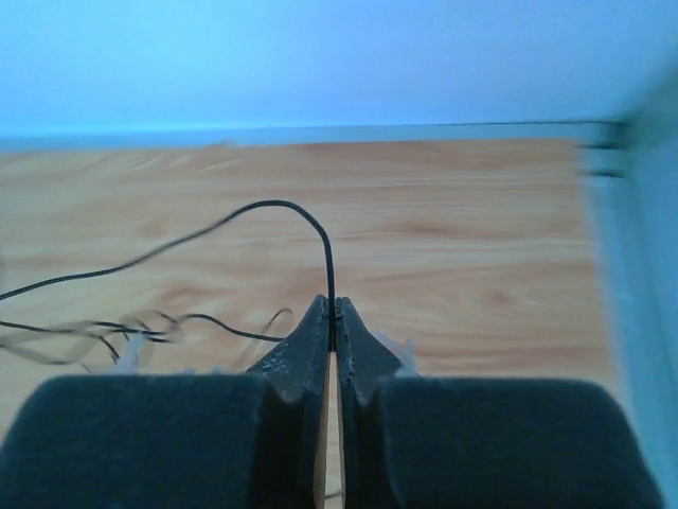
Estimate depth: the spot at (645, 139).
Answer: About 15.1 in
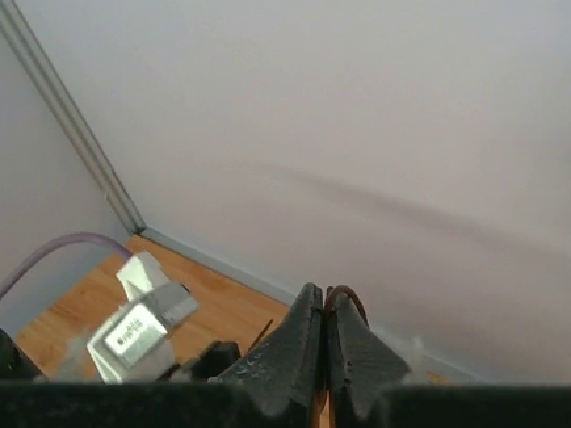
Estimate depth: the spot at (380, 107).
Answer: About 18.1 in
